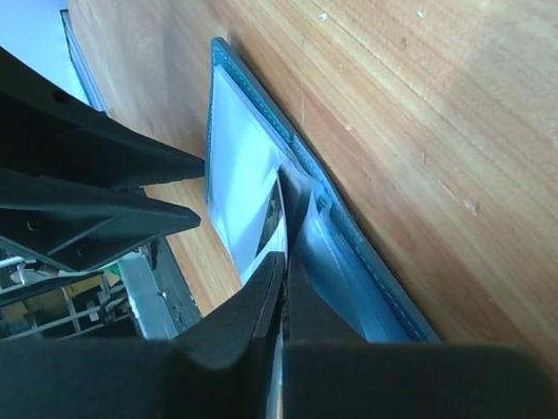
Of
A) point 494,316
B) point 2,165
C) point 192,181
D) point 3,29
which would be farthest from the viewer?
point 3,29

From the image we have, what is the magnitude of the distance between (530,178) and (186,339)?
0.067 metres

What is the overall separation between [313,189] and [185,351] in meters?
0.105

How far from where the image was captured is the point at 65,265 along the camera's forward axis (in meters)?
0.239

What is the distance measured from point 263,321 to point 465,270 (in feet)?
0.154

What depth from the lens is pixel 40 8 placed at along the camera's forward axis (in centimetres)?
63.2

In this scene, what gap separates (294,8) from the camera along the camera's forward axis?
0.431ft

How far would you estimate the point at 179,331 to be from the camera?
45.6 cm

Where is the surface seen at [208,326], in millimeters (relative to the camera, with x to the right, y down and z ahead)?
(-13, 22, 86)

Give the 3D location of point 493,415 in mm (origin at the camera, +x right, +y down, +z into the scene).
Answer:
(14, 14, 30)

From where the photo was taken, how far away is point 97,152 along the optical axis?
0.237 metres

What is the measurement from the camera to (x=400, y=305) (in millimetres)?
120

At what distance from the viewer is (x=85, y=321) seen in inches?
210.12

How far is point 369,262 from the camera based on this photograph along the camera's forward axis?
12.7 centimetres

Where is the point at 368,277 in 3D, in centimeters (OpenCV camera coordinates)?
(2.6, 1.9, 12.9)

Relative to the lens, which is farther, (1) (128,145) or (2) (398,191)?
(1) (128,145)

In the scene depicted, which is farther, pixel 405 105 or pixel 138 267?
pixel 138 267

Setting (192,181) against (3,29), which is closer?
(192,181)

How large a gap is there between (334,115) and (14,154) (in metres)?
0.175

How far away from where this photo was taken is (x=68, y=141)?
9.21 inches

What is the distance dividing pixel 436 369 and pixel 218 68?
16.4 centimetres

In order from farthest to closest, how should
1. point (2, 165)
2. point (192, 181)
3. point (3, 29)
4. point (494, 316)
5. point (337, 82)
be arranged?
1. point (3, 29)
2. point (192, 181)
3. point (2, 165)
4. point (337, 82)
5. point (494, 316)

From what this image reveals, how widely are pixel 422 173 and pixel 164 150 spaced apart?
158mm
